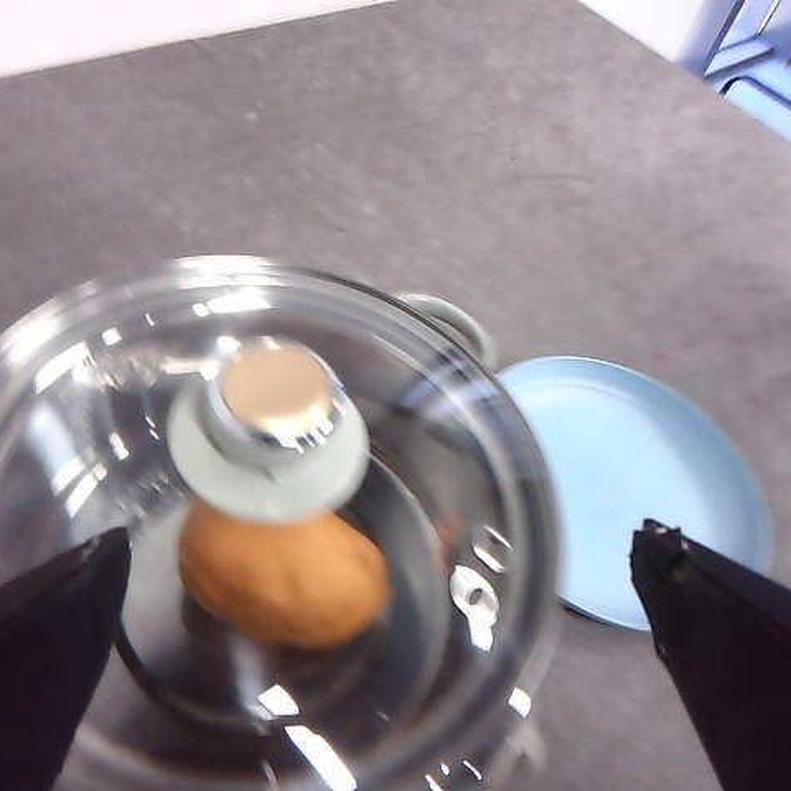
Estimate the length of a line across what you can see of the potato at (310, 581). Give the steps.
Actual span ≈ 9.3 cm
Edge pixels: (180, 568), (390, 589)
Span in the image = sqrt((390 - 180)^2 + (589 - 568)^2) = 211 px
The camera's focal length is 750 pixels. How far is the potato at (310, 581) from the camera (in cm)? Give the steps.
Distance = focal length * actual span / span in the image = 750 * 9.3 / 211 = 33.1 cm
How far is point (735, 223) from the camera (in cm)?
74.8
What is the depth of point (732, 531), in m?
0.49
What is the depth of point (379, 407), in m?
0.39
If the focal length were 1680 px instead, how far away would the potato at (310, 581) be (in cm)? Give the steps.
Distance = focal length * actual span / span in the image = 1680 * 9.3 / 211 = 74.0 cm
